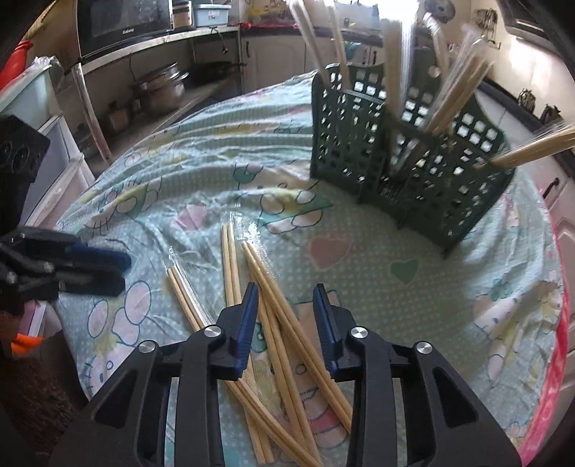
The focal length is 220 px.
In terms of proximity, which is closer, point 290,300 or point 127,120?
point 290,300

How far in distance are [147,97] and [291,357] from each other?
993 millimetres

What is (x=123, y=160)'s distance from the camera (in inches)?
10.92

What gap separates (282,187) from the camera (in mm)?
226

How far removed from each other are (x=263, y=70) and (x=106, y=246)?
59.73 inches

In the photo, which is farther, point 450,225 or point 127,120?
point 127,120

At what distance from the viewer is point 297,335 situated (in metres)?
0.135

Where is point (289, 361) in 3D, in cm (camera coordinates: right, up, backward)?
(0.3, -8.1, -12.7)

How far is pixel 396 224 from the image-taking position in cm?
19.8

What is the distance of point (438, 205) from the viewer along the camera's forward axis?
0.515 ft

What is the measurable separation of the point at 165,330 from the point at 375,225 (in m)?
0.202

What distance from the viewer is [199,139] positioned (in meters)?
0.294

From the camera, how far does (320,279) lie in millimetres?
163

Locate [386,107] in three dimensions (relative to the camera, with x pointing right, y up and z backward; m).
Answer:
(0.075, 0.096, -0.132)

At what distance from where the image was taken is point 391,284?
159mm

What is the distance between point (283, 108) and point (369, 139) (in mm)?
241

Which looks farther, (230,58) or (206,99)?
(230,58)
